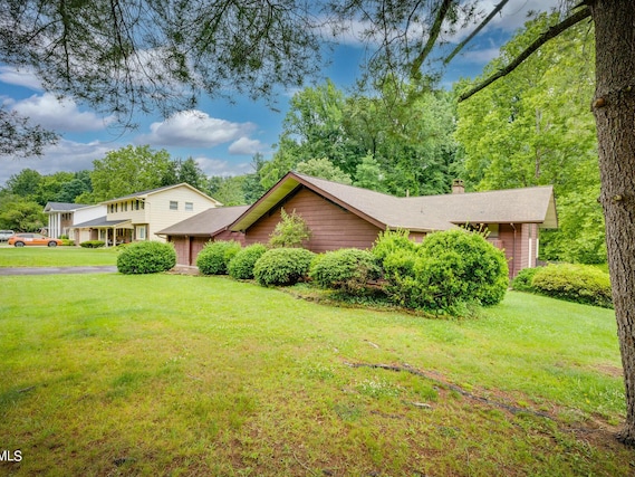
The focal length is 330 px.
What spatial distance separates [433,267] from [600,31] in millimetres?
5935

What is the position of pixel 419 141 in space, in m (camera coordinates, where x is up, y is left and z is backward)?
(1.41, -1.48, -4.71)

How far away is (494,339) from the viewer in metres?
6.22

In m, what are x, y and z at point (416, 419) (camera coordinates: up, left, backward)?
(-1.76, -0.97, -3.16)

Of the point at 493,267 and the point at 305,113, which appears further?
the point at 305,113

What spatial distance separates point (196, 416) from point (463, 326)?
19.4 ft

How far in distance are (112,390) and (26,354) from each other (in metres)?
2.22

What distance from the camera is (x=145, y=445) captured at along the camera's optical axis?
2686 millimetres

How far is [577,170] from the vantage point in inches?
737

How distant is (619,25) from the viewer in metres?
2.68

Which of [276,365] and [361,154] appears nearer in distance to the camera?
[276,365]

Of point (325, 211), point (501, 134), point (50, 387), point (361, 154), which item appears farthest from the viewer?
point (361, 154)

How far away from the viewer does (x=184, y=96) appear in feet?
12.9

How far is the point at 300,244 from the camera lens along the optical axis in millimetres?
13846

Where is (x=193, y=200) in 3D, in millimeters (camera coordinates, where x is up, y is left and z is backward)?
(3725, 12105, -32029)

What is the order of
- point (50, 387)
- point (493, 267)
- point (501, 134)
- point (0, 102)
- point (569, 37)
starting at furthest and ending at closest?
point (501, 134)
point (493, 267)
point (569, 37)
point (50, 387)
point (0, 102)

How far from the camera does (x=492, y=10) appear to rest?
3598 millimetres

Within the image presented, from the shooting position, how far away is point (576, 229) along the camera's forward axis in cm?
1791

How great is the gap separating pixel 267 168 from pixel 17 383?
31.9m

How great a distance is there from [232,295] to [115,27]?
7.94 m

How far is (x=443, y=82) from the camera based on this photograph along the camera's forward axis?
4.33 metres

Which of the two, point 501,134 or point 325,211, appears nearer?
point 325,211

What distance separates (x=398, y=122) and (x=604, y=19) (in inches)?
88.8
